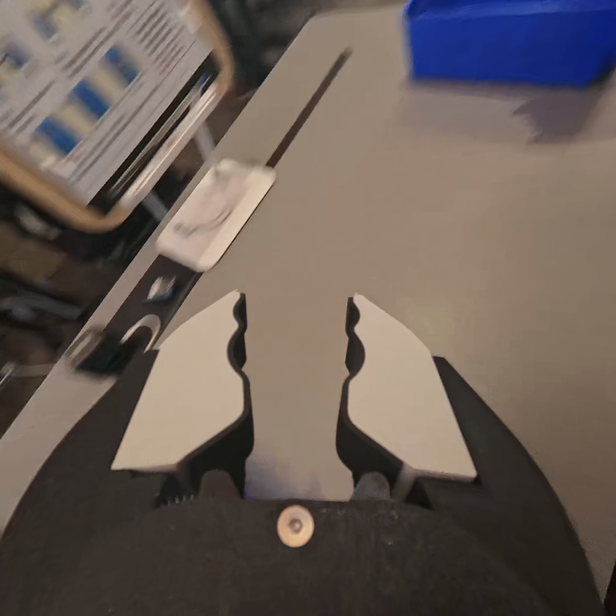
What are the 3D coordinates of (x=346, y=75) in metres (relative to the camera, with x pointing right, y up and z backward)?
(0.077, 0.468, -0.631)

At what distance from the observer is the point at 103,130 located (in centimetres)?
35.6

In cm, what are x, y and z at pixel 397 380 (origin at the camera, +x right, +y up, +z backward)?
(2.5, -2.0, -8.3)

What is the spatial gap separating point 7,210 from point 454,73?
4.471 ft

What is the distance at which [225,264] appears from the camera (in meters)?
0.51

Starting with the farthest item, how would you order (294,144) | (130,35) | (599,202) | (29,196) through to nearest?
(294,144)
(599,202)
(130,35)
(29,196)

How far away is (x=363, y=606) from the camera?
1.57 inches

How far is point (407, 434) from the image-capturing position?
6.9cm

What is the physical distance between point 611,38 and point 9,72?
679 millimetres

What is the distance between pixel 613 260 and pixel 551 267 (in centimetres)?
5.7

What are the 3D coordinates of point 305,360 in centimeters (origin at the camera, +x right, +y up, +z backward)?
(-0.4, -7.2, -40.2)

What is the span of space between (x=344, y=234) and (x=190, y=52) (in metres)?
0.32

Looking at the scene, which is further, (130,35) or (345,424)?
(130,35)

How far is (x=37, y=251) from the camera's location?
80.38 inches

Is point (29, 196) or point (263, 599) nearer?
point (263, 599)

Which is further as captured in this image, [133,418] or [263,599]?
[133,418]

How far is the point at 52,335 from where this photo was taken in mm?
1632

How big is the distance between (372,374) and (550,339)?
35.0cm

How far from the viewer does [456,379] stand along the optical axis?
8.5 cm

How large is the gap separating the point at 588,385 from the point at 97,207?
587mm

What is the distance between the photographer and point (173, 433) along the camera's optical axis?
0.216ft

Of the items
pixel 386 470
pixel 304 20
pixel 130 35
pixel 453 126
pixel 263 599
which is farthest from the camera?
pixel 304 20

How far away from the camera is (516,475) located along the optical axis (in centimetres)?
6.2
